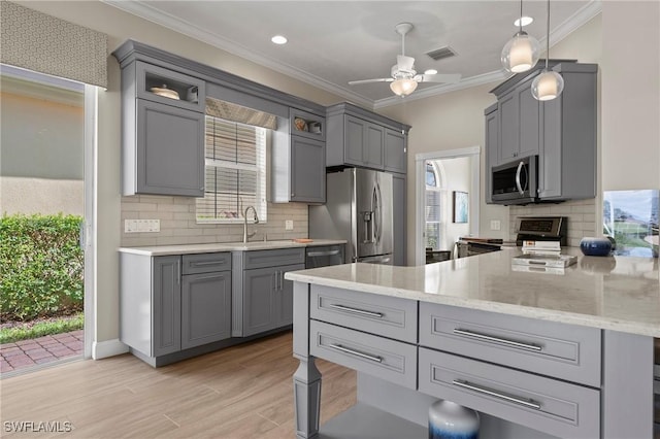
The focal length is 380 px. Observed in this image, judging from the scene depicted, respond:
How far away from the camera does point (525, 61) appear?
2.03 metres

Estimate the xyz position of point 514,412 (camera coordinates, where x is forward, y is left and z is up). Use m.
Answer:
(1.12, -0.54, -0.57)

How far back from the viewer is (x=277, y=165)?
445 centimetres

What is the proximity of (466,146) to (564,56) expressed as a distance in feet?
4.97

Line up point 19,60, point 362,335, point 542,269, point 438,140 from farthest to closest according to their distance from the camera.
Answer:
point 438,140
point 19,60
point 542,269
point 362,335

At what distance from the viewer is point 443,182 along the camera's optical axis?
7.81 metres

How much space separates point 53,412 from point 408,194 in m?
4.71

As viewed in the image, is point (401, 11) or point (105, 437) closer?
point (105, 437)

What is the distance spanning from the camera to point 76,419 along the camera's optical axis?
2.18m

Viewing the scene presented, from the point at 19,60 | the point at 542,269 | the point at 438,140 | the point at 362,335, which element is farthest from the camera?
the point at 438,140

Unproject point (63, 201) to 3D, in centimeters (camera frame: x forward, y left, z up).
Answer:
(311, 217, 15)

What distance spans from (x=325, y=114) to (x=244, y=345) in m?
2.89

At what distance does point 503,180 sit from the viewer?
4129 millimetres

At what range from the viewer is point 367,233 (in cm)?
471

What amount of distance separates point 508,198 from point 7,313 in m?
4.67

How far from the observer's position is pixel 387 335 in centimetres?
139

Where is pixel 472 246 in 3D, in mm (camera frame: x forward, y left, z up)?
(4633, -1735, -332)

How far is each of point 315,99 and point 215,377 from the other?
3.69m

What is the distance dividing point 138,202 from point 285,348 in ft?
6.05

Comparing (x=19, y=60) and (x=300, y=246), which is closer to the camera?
(x=19, y=60)

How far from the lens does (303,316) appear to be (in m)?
1.67

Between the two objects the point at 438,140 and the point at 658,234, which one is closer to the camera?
the point at 658,234

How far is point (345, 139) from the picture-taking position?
467 centimetres
